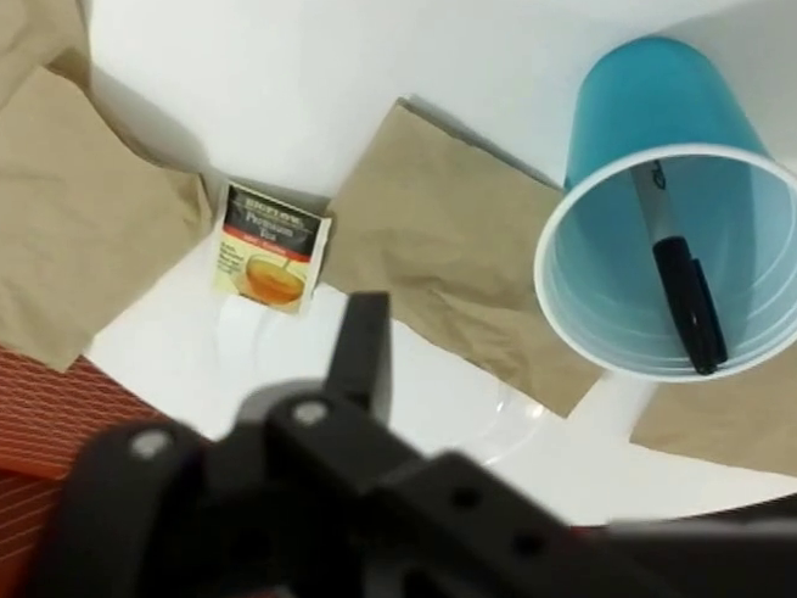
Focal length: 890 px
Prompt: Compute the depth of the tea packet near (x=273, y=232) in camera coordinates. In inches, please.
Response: 16.7 inches

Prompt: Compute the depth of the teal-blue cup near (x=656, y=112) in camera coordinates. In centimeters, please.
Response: 29.8 centimeters

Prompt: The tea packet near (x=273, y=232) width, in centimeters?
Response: 4.9 centimeters

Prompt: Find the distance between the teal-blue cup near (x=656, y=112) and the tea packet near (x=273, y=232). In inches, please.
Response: 8.0 inches

